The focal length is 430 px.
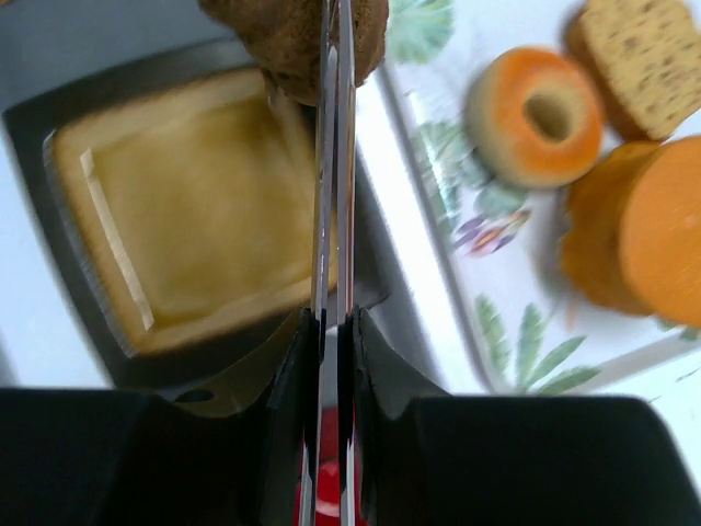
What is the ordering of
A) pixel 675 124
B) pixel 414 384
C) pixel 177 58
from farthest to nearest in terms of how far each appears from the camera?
pixel 675 124, pixel 177 58, pixel 414 384

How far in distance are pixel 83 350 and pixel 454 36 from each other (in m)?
0.341

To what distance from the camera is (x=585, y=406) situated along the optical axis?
0.033m

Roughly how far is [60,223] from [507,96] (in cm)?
29.5

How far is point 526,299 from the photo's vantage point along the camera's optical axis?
0.320 m

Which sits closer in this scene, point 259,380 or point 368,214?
point 259,380

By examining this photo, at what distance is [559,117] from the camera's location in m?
0.280

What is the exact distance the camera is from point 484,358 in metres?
0.320

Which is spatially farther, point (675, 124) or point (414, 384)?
point (675, 124)

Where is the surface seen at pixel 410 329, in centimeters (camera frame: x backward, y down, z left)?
(-30.5, 4.2, -4.2)

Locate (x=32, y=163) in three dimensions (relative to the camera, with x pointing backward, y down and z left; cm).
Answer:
(-26.1, -6.5, 19.6)

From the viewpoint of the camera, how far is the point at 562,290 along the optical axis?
1.059 feet

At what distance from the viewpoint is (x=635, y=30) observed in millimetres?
296

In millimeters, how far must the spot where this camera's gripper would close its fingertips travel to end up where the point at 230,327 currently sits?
155

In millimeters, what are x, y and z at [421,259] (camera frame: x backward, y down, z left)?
(-315, -8, -51)

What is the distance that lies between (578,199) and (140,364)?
1.027 feet

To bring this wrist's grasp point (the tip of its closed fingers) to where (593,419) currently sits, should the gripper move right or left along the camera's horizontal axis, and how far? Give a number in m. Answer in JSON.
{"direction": "right", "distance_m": 0.025}

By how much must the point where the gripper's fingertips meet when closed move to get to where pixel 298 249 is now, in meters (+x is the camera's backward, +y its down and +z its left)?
(-0.146, -0.030, 0.030)

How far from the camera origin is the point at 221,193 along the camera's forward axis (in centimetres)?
28.9

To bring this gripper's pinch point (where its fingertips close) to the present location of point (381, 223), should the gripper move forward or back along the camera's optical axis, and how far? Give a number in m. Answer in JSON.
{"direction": "forward", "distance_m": 0.158}

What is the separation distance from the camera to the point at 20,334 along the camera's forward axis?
28.7cm

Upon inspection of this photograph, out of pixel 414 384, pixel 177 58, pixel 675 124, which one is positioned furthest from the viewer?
pixel 675 124

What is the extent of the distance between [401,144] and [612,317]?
0.691ft

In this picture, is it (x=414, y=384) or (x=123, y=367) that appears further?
(x=123, y=367)

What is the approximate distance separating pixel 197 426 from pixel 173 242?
267 millimetres

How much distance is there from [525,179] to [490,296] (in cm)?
8.7

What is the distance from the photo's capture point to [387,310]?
30.4 centimetres
